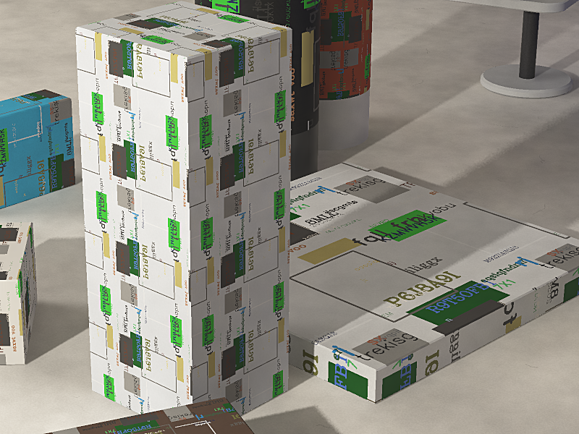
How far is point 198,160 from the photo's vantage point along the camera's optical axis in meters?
0.689

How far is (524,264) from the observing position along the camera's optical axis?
2.932 ft

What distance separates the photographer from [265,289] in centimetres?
75.2

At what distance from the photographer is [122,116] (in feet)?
2.317

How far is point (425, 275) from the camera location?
877 mm

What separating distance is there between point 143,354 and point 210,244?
76 millimetres

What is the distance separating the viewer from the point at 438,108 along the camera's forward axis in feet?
4.034

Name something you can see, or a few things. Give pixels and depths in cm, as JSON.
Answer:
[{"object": "box", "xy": [409, 278], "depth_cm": 87.3}]

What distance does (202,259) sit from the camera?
0.709m

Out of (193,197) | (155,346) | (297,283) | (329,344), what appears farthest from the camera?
(297,283)

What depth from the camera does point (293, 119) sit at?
1.040m

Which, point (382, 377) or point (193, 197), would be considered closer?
point (193, 197)

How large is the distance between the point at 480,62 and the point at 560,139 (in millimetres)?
209

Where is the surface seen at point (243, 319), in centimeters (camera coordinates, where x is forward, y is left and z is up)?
(74.5, 2.3, -5.1)

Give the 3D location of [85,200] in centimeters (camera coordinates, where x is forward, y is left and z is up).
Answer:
(74.4, 10.1, 0.8)

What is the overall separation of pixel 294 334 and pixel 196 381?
92 millimetres

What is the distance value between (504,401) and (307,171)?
328 mm
